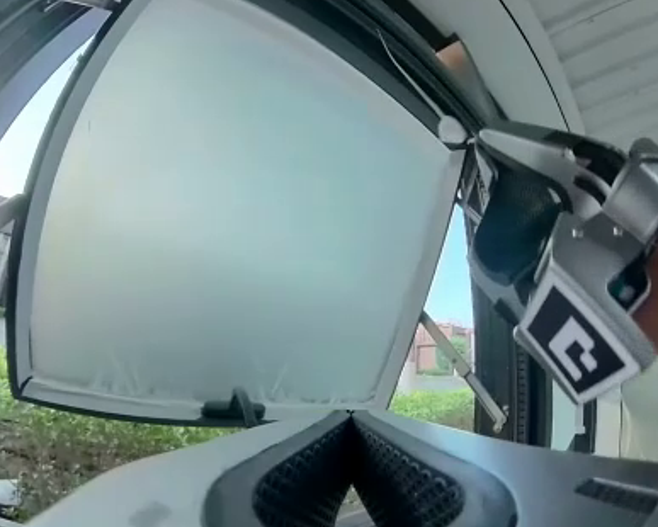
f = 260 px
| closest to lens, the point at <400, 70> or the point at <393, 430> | point at <393, 430> |
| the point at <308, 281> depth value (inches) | 19.9 |
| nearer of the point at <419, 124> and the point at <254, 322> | point at <254, 322> |
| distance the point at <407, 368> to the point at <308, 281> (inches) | 13.9 |
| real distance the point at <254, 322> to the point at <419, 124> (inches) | 23.8 |
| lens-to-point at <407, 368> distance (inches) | 24.1 |
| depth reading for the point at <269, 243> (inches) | 18.2 |
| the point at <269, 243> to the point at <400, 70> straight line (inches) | 17.8 |
